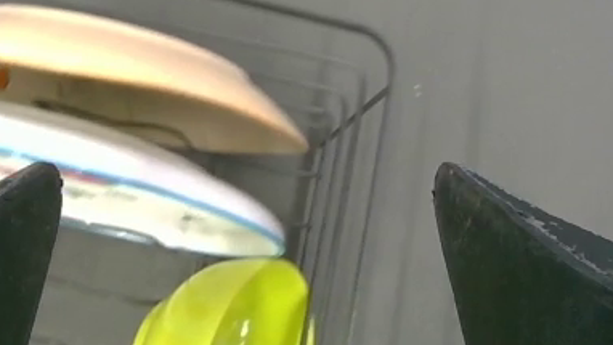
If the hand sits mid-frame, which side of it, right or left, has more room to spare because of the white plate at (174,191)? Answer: right
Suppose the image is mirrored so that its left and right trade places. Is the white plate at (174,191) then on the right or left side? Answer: right
